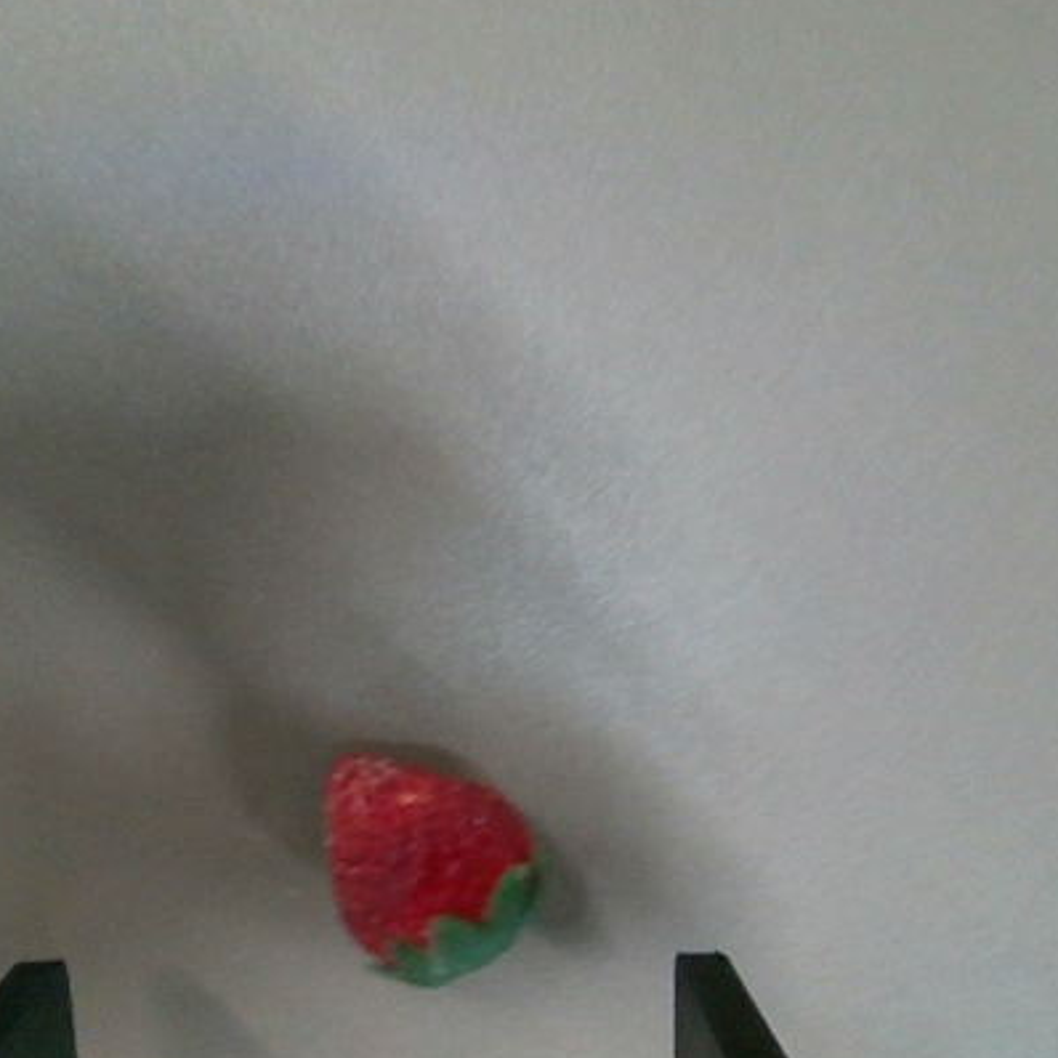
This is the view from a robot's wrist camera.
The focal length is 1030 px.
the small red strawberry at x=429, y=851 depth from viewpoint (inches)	5.8
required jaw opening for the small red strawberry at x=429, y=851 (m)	0.031
